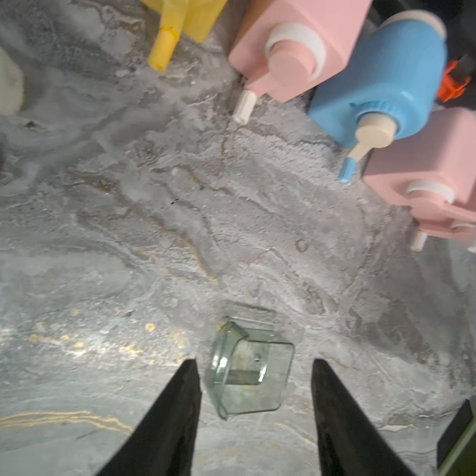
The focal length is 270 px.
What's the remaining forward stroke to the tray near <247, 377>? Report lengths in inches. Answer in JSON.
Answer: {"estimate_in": 3.3}
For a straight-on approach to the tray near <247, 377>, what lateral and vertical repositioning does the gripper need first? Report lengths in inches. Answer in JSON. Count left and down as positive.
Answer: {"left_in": 0.3, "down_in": 4.7}
